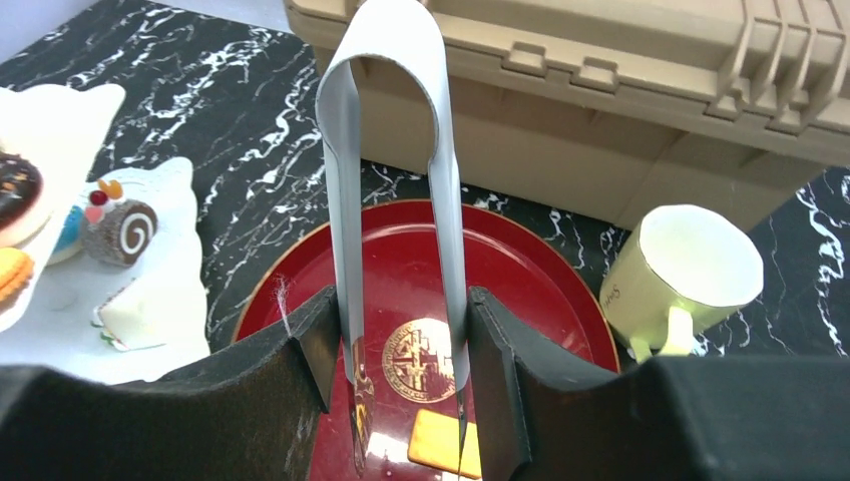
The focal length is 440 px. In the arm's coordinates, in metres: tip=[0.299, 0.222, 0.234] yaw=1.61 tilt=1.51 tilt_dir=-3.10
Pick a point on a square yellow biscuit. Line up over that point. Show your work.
Square yellow biscuit: pixel (432, 448)
Where the gripper would land: (402, 296)
Offset right in the image ≈ 0.016 m
Offset up in the image ≈ -0.009 m
Image right, in the arm's axes = (cos(yaw), sin(yaw)) = (cos(1.61), sin(1.61)) = (-0.039, 0.999)
Image up, in the arm's axes = (-sin(yaw), cos(yaw)) = (-0.999, -0.039)
Move = offset right × image right + offset up × image up = 0.016 × (-0.039, 0.999) + (-0.009) × (-0.999, -0.039) = (0.008, 0.016) m
Target = tip + move = (0.299, 0.222) + (0.008, 0.016) = (0.307, 0.238) m
Distance to move = √(0.008² + 0.016²) = 0.018 m
Lined up before moving (within 0.02 m)? 0.018 < 0.02, so yes
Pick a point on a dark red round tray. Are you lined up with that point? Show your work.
Dark red round tray: pixel (514, 265)
Where the gripper would land: (402, 296)
Offset right in the image ≈ 0.096 m
Offset up in the image ≈ 0.153 m
Image right, in the arm's axes = (cos(yaw), sin(yaw)) = (cos(1.61), sin(1.61)) = (-0.039, 0.999)
Image up, in the arm's axes = (-sin(yaw), cos(yaw)) = (-0.999, -0.039)
Move = offset right × image right + offset up × image up = 0.096 × (-0.039, 0.999) + 0.153 × (-0.999, -0.039) = (-0.157, 0.090) m
Target = tip + move = (0.299, 0.222) + (-0.157, 0.090) = (0.142, 0.312) m
Distance to move = √((-0.157)² + 0.090²) = 0.181 m
Lined up (within 0.02 m)? 0.181 ≥ 0.02, so no
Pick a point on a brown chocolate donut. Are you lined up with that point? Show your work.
Brown chocolate donut: pixel (22, 180)
Where the gripper would land: (402, 296)
Offset right in the image ≈ -0.223 m
Offset up in the image ≈ 0.105 m
Image right, in the arm's axes = (cos(yaw), sin(yaw)) = (cos(1.61), sin(1.61)) = (-0.039, 0.999)
Image up, in the arm's axes = (-sin(yaw), cos(yaw)) = (-0.999, -0.039)
Move = offset right × image right + offset up × image up = -0.223 × (-0.039, 0.999) + 0.105 × (-0.999, -0.039) = (-0.096, -0.227) m
Target = tip + move = (0.299, 0.222) + (-0.096, -0.227) = (0.203, -0.005) m
Distance to move = √((-0.096)² + (-0.227)²) = 0.246 m
Lined up (within 0.02 m)? 0.246 ≥ 0.02, so no
